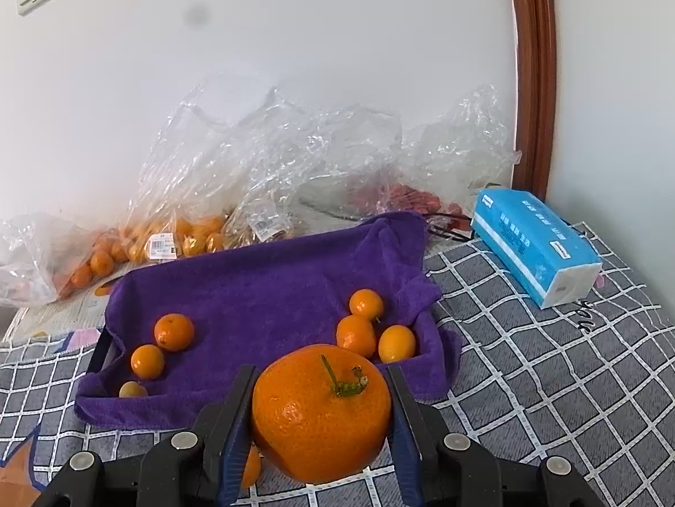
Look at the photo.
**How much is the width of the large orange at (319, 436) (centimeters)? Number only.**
3.9

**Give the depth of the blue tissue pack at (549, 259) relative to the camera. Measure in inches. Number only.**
11.3

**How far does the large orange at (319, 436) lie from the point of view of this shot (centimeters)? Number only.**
8.6

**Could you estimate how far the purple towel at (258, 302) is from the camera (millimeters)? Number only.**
382

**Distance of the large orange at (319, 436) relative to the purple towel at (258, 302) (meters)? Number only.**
0.304

